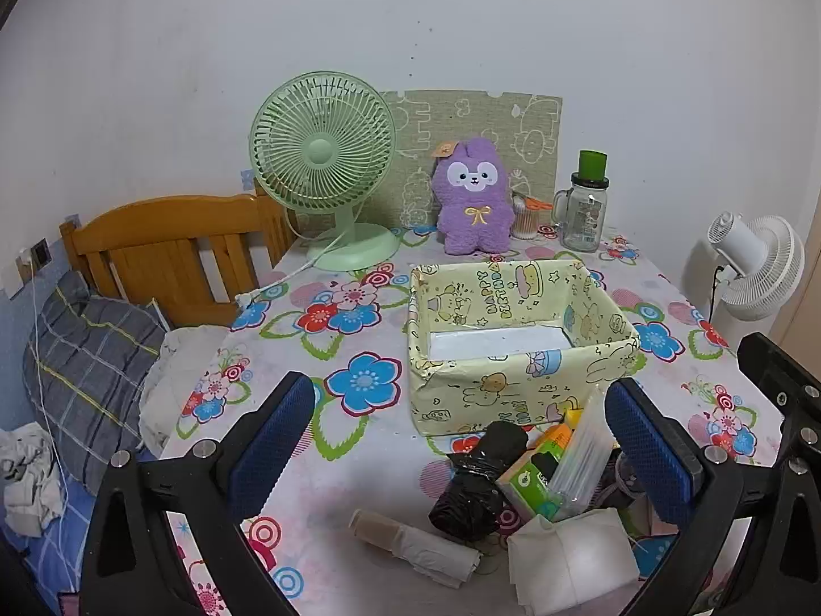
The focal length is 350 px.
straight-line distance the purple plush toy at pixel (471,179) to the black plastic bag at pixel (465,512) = 52 centimeters
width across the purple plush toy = 12 centimeters
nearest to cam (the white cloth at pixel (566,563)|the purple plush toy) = the white cloth
